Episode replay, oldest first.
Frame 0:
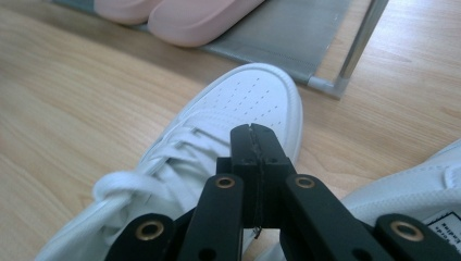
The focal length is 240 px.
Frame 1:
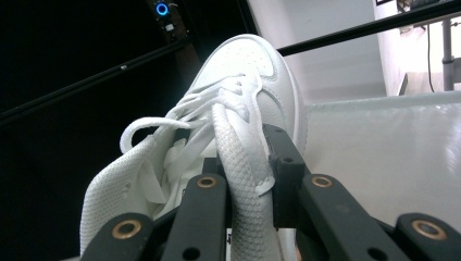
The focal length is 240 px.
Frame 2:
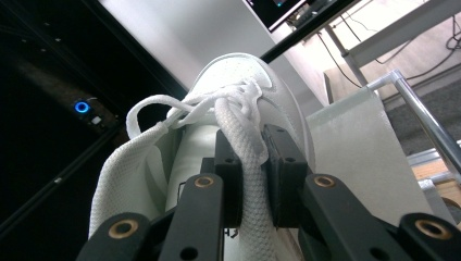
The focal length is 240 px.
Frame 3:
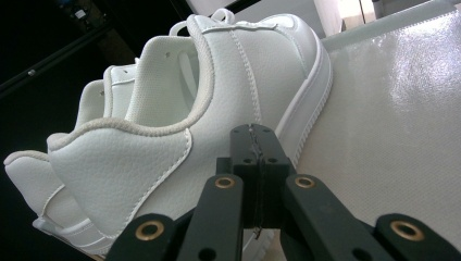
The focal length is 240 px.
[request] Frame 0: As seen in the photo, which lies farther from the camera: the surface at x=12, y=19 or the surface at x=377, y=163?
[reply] the surface at x=12, y=19
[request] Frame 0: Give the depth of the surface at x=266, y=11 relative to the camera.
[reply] 314 millimetres
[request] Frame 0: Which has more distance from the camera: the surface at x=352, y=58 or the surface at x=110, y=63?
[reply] the surface at x=110, y=63
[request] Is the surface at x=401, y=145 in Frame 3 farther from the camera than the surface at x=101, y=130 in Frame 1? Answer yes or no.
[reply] no
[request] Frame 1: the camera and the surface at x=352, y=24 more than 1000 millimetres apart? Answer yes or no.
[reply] yes
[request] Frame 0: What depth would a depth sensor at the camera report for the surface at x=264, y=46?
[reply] 280 millimetres
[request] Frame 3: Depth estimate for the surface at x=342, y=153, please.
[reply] 154 millimetres
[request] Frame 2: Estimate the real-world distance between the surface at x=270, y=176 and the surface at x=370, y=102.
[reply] 239 millimetres
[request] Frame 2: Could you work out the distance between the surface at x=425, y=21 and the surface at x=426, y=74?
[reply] 315 millimetres
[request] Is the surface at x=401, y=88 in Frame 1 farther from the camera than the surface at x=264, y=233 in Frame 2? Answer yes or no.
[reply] yes
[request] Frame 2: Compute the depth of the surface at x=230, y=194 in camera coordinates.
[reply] 84 millimetres
